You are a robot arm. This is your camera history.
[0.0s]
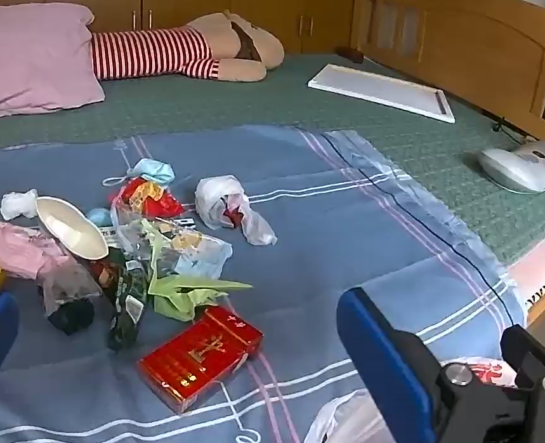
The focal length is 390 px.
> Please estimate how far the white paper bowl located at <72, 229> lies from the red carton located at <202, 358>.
~18.7 cm
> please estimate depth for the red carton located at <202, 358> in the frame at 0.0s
~32.5 cm
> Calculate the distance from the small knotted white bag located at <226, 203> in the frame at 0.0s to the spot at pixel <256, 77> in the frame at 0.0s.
~81.1 cm
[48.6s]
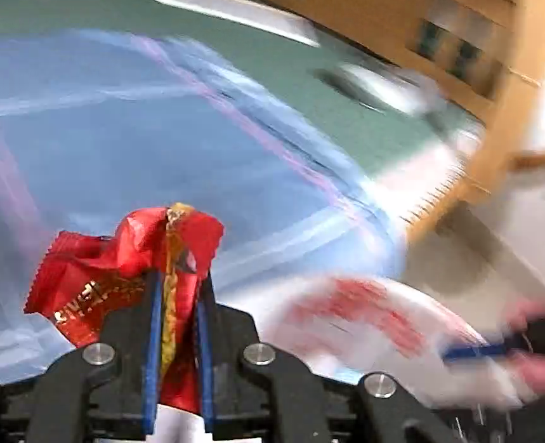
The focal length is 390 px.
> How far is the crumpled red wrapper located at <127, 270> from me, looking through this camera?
~11.2 cm
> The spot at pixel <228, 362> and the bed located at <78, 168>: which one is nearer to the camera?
the spot at pixel <228, 362>
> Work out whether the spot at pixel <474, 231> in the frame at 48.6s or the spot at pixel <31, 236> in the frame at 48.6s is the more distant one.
the spot at pixel <474, 231> in the frame at 48.6s
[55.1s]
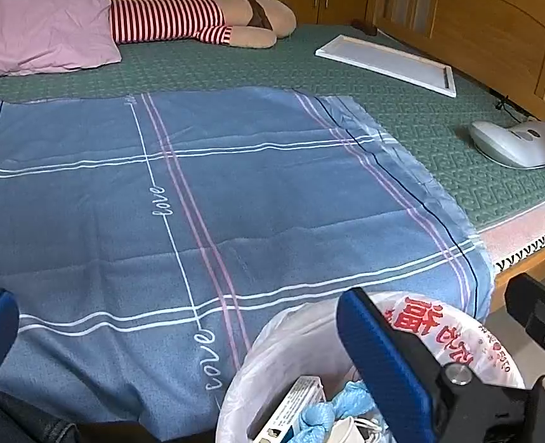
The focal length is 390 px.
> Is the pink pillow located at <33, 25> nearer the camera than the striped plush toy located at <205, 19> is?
yes
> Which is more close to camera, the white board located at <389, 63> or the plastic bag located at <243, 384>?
the plastic bag
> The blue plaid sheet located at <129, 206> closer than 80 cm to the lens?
yes
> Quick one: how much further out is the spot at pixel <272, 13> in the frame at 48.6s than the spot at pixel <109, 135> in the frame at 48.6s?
~86.1 cm
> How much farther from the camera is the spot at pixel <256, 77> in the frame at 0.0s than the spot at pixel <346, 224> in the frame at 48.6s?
73.5 cm
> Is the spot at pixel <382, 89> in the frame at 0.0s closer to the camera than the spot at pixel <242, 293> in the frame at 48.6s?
no
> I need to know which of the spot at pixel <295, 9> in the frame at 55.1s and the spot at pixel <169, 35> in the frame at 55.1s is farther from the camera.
the spot at pixel <295, 9> in the frame at 55.1s
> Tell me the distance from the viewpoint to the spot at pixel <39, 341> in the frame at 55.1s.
~31.0 cm
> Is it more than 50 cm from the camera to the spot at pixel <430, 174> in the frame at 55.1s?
yes
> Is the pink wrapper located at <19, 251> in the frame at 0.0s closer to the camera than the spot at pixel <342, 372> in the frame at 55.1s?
yes
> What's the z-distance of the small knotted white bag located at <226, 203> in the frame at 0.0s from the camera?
~50.1 cm
